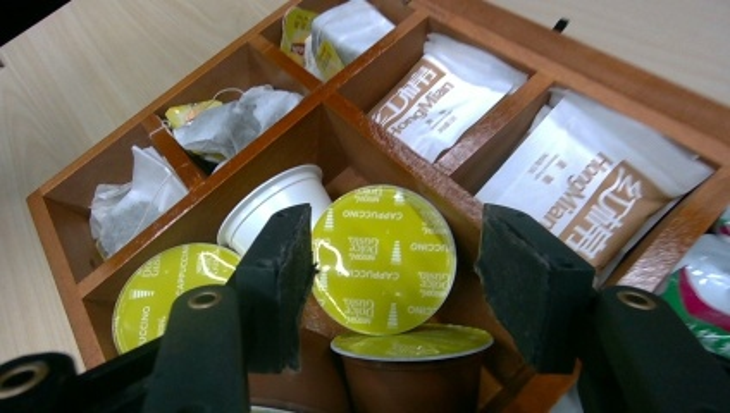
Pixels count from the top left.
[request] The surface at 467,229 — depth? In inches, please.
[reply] Approx. 4.9 in.
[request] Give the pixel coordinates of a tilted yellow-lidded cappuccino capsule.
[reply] 384,258
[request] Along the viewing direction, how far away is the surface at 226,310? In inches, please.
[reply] Approx. 2.4 in.
